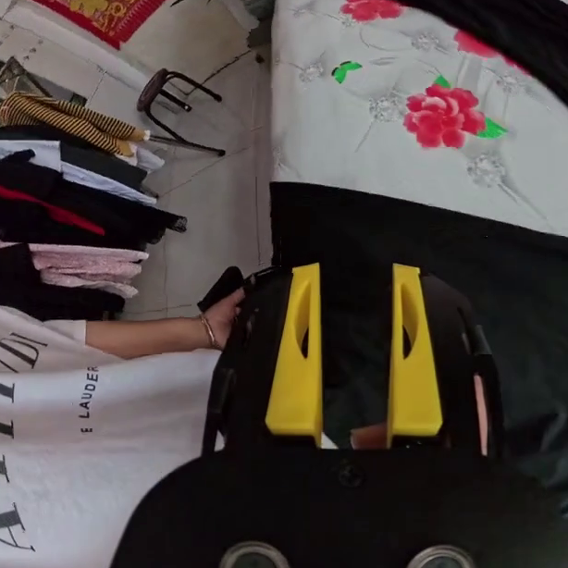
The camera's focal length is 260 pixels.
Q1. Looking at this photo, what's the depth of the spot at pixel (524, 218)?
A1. Close to 123mm.

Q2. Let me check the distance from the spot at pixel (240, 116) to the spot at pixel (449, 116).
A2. The distance is about 1533mm.

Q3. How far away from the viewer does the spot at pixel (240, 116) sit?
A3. Looks like 1361mm.

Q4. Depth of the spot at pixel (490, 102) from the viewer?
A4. Somewhere near 133mm.

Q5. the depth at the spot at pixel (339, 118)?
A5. Looks like 203mm.

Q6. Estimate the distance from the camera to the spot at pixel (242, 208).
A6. The spot at pixel (242, 208) sits about 1233mm away.

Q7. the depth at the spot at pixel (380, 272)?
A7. 170mm, roughly.

